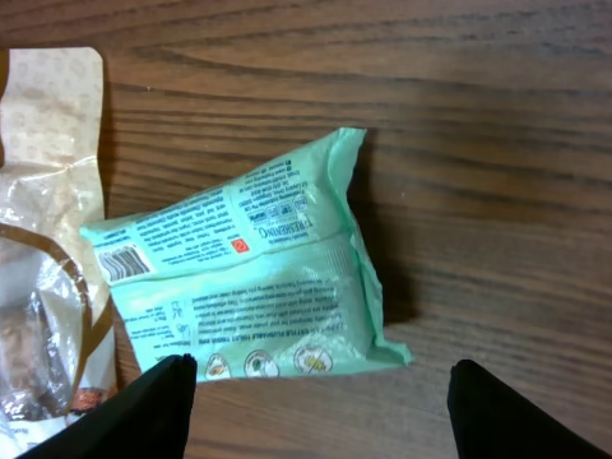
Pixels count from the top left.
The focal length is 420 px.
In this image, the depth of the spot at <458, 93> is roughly thirteen centimetres.
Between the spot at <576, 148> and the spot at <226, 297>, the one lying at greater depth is the spot at <226, 297>.
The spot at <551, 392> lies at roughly fourteen centimetres from the camera.
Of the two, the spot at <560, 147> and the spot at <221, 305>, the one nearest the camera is the spot at <560, 147>.
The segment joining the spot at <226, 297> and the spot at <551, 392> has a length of twelve centimetres.
